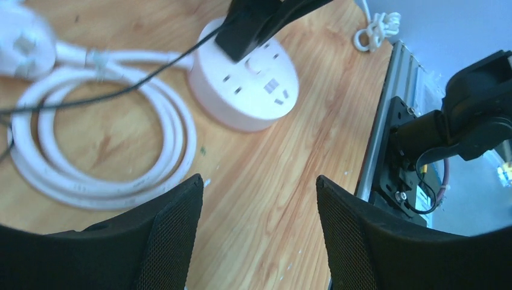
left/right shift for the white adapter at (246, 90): 13 mm left.
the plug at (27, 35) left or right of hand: Left.
